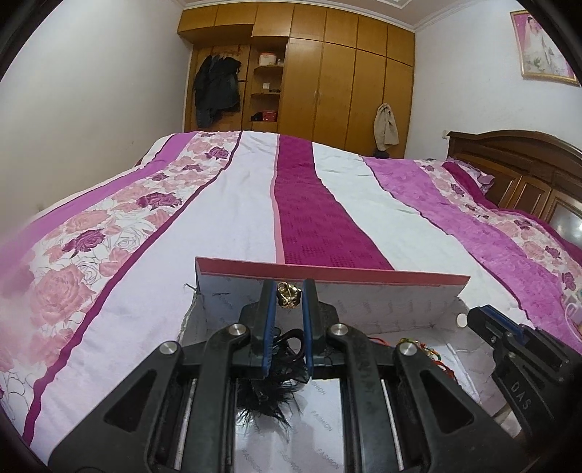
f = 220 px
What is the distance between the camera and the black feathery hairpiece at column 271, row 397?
12.9 cm
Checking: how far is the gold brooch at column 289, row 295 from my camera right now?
12.2 cm
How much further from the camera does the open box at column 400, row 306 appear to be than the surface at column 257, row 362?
12.3 cm
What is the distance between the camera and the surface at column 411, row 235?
44.2 cm
